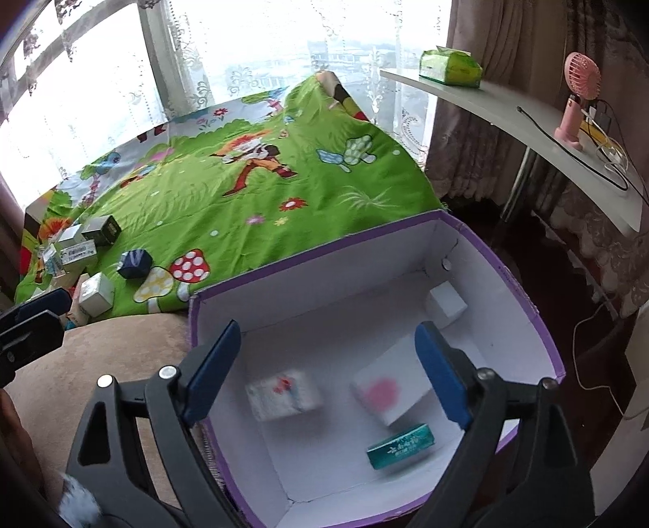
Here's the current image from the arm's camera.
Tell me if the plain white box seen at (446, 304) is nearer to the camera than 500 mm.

Yes

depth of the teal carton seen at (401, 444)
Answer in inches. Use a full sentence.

From where the picture was taken, the teal carton seen at (401, 444) is about 7.1 in away.

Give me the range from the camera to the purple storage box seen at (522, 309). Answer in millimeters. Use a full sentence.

The depth of the purple storage box seen at (522, 309) is 190 mm.

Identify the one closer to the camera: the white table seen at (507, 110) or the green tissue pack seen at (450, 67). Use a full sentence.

The white table seen at (507, 110) and the green tissue pack seen at (450, 67) differ in depth, and the closer of them is the white table.

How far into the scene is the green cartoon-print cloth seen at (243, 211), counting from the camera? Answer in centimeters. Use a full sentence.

The z-distance from the camera to the green cartoon-print cloth seen at (243, 211) is 31.4 cm.

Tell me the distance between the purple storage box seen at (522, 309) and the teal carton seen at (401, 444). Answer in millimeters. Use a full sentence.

Taking depth into account, the purple storage box seen at (522, 309) and the teal carton seen at (401, 444) are 179 mm apart.

